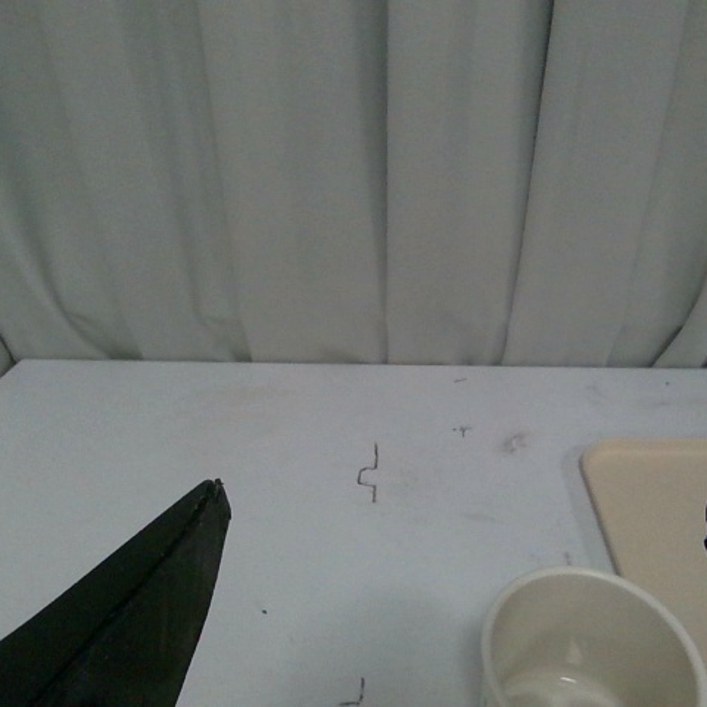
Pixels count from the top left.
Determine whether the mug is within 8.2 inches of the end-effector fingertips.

No.

